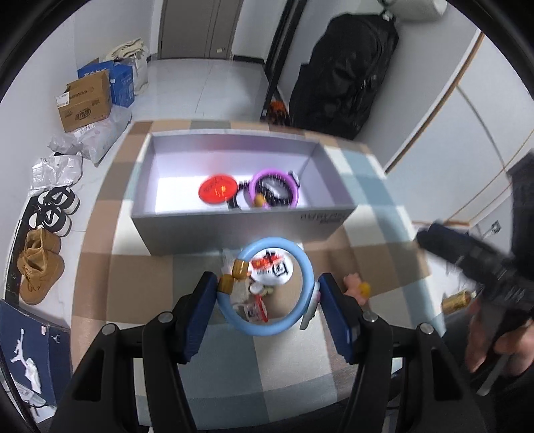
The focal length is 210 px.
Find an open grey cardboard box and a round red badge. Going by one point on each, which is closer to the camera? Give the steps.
Open grey cardboard box: at (234, 230), depth: about 15.6 cm
Round red badge: at (218, 189), depth: about 20.8 cm
Compare the depths: 15.6 < 20.8
Closer to the camera: open grey cardboard box
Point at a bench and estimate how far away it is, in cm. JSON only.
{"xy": [140, 289], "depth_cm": 14.5}
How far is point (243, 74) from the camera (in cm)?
149.3
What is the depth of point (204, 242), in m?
0.163
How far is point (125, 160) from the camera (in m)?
0.207
